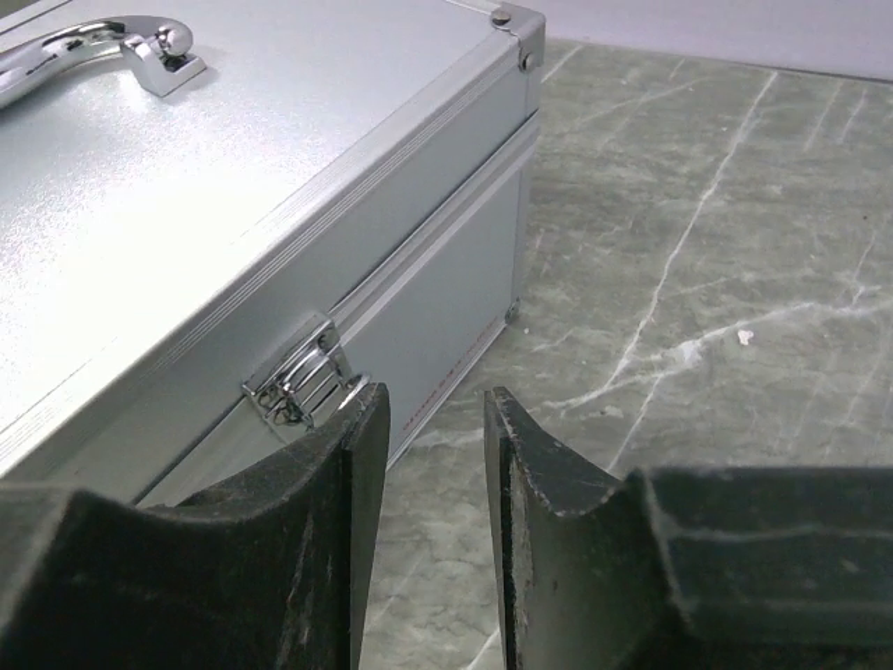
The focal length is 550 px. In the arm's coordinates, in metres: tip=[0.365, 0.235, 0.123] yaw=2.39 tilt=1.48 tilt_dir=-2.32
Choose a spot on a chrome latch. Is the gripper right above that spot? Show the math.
Chrome latch: at (300, 374)
Where the gripper would land: (465, 512)
Offset right in the picture: about -0.038 m
Offset up in the picture: about 0.003 m
Picture right, in the arm's axes = (cos(yaw), sin(yaw)) = (cos(2.39), sin(2.39)) = (-0.731, 0.683)
Picture up, in the arm's axes = (-sin(yaw), cos(yaw)) = (-0.683, -0.731)
Move = offset right * picture right + offset up * picture up = -0.038 * (-0.731, 0.683) + 0.003 * (-0.683, -0.731) = (0.026, -0.028) m
New position = tip + move = (0.365, 0.235) + (0.026, -0.028) = (0.391, 0.207) m
Length of the move = sqrt(0.026^2 + (-0.028)^2) = 0.038 m
Lined up (within 0.02 m)? 0.038 >= 0.02, so no
